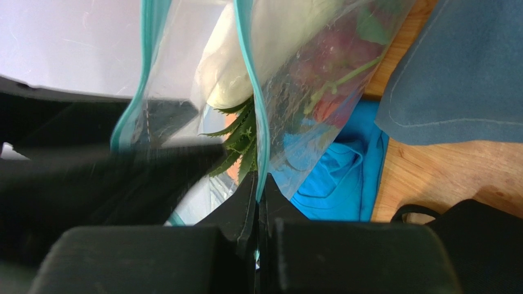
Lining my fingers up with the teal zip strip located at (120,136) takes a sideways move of fifty-eight millimetres to the left.
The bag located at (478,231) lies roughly one hundred fifty-two millimetres from the fingertips.
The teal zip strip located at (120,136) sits one hundred eleven millimetres from the camera.
